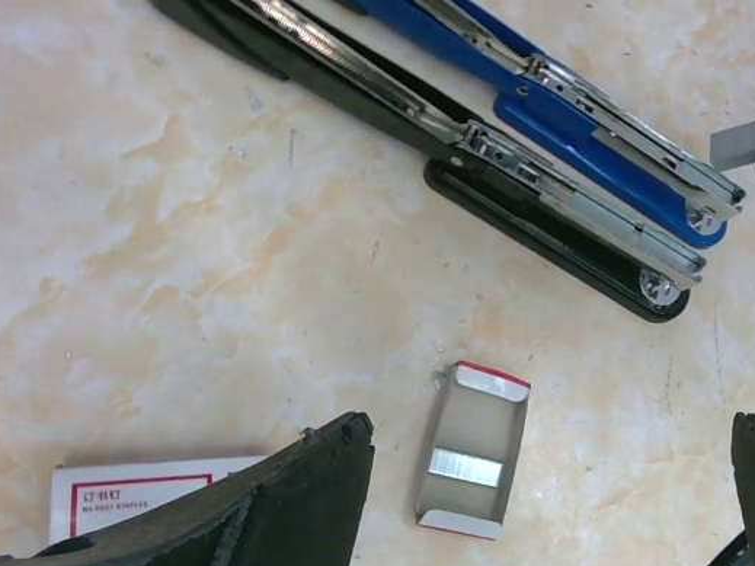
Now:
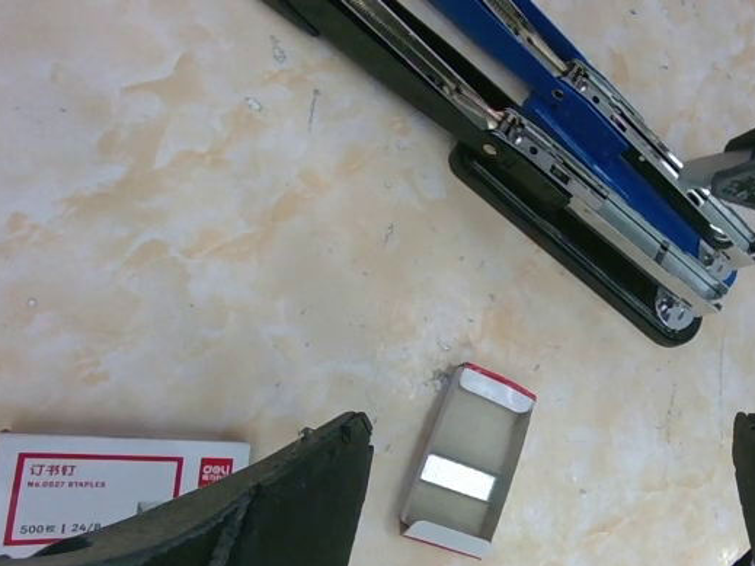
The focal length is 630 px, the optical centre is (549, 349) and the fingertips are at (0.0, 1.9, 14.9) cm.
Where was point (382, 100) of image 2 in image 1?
[353, 130]
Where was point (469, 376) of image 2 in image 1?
[464, 373]
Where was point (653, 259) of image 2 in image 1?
[630, 242]
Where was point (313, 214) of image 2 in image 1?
[303, 243]
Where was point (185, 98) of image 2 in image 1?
[176, 155]
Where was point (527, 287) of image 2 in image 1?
[512, 283]
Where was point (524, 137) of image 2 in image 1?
[488, 144]
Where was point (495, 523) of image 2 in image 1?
[505, 505]
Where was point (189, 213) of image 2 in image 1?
[193, 257]
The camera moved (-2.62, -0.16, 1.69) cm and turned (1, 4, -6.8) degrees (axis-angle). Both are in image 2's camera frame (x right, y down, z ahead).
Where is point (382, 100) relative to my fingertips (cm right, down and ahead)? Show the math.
Match in image 1: (353, 130)
Lens distortion: small
Corrected for the turn = (353, 130) rotated by (-1, -4, 6.8) degrees = (333, 113)
Shift in x = 333 - 382 = -49 px
Pixels from centre = 333 - 549 = -216 px
Depth = (focal length * move right - pixels from centre * move ahead) / shift = (630 * (-2.62) - (-216) * 1.69) / (-49) = (-1650.6 - (-365.04)) / (-49) = -1285.56 / (-49) = 26.2 cm
Right of the camera = (x - centre x) * depth / focal length = (382 - 549) * 26.2 / 630 = -6.9 cm
Down from the camera = (y - centre y) * depth / focal length = (100 - 349) * 26.2 / 630 = -10.4 cm
From the fingertips = (right, down, depth) - fingertips = (-6.9, -10.4, 26.2) - (0.0, 1.9, 14.9) = (-6.9, -12.3, 11.3) cm
If I closed now, would that point be between the fingertips? no
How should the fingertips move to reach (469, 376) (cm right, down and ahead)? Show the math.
Match in image 1: (464, 373)
Lens distortion: small
Corrected for the turn = (464, 373) rotated by (-1, -4, 6.8) degrees = (416, 371)
Shift in x = 416 - 469 = -53 px
Pixels from centre = 416 - 549 = -133 px
Depth = (focal length * move right - pixels from centre * move ahead) / shift = (630 * (-2.62) - (-133) * 1.69) / (-53) = (-1650.6 - (-224.77)) / (-53) = -1425.83 / (-53) = 26.9 cm
Right of the camera = (x - centre x) * depth / focal length = (469 - 549) * 26.9 / 630 = -3.4 cm
Down from the camera = (y - centre y) * depth / focal length = (376 - 349) * 26.9 / 630 = 1.2 cm
From the fingertips = (right, down, depth) - fingertips = (-3.4, 1.2, 26.9) - (0.0, 1.9, 14.9) = (-3.4, -0.7, 12.0) cm
If I closed now, would that point be between the fingertips? no
